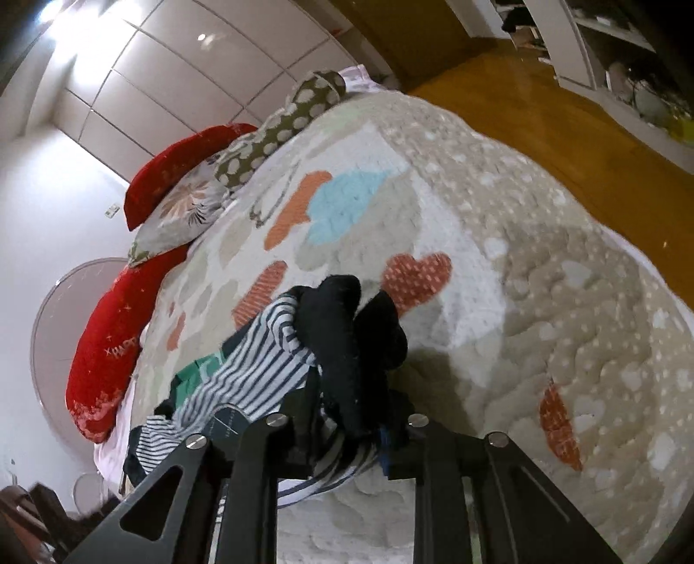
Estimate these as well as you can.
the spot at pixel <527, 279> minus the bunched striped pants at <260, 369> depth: -1.9 in
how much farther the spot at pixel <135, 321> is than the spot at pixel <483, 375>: 22.7 in
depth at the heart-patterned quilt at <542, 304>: 3.8 in
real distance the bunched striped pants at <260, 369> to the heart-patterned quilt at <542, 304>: 6.2 in
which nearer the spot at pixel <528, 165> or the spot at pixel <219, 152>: the spot at pixel <528, 165>
